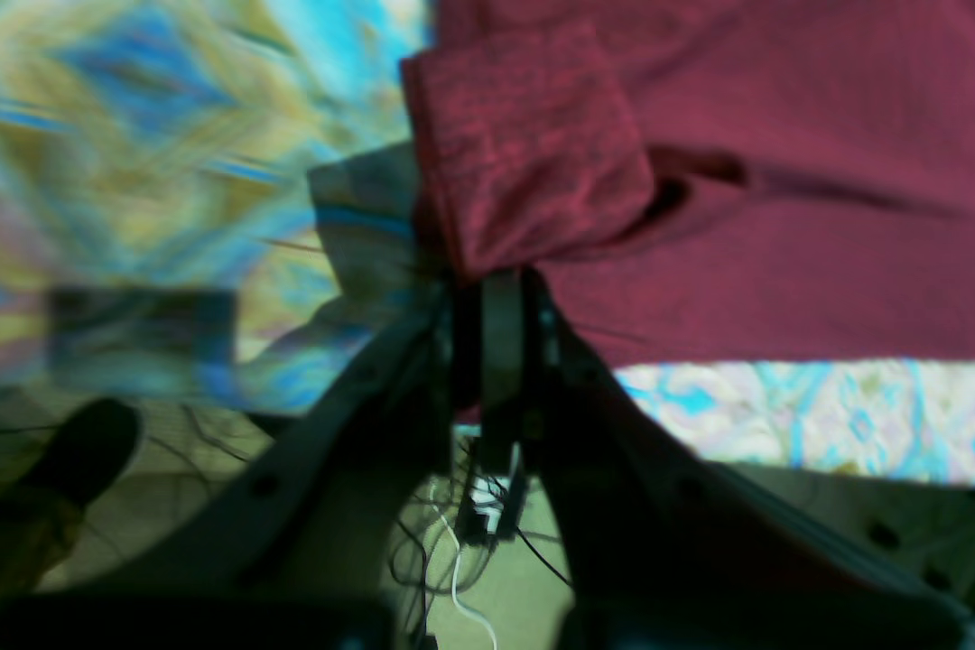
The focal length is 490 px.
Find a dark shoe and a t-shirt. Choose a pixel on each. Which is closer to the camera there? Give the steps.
Dark shoe: at (83, 451), depth ~ 75.0 cm
T-shirt: at (533, 153), depth ~ 13.5 cm
Depths: 13.5 < 75.0
Answer: t-shirt
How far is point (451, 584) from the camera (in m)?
1.04
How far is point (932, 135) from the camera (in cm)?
21.3
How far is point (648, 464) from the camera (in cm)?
6.8
